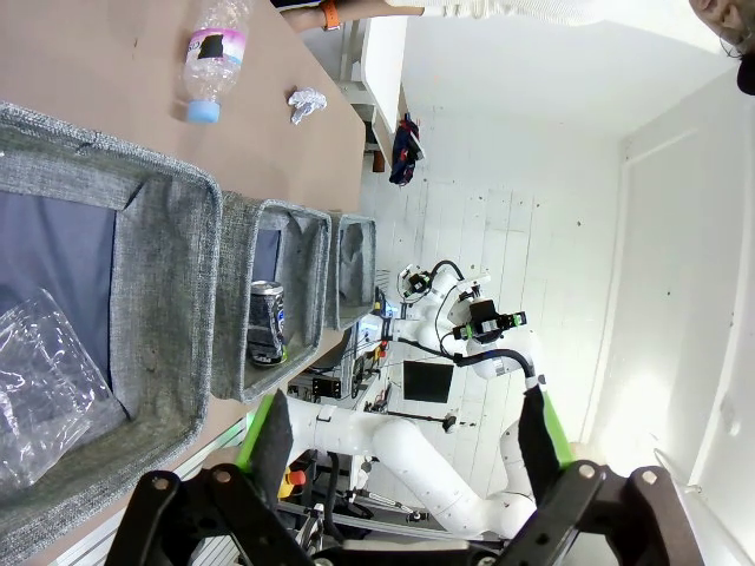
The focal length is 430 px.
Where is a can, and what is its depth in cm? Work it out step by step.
Location: (266, 348)
Edges: (263, 280), (268, 365)
Size in pixels = √((268 - 263)² + (365 - 280)²) = 85 px
True size ≈ 11.8 cm
Distance from the camera = focal length × true size / size in pixels = 430 × 11.8 / 85 = 59.7 cm
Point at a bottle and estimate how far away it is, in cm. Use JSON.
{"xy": [218, 40], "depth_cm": 33.5}
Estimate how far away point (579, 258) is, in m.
3.655
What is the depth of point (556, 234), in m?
3.682
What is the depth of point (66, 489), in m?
0.199
